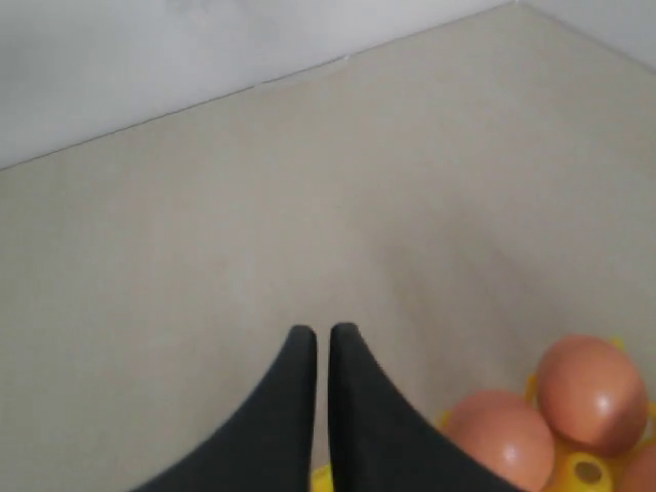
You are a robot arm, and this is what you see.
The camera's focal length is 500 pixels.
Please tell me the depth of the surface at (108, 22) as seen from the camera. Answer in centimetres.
About 52.2 cm
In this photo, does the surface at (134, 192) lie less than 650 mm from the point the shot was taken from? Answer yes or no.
Yes
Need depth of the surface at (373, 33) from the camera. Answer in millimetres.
About 598 mm
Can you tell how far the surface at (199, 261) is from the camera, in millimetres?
About 414 mm
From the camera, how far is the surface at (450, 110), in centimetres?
About 49.7 cm
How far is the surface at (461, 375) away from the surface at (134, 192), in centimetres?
About 36.9 cm
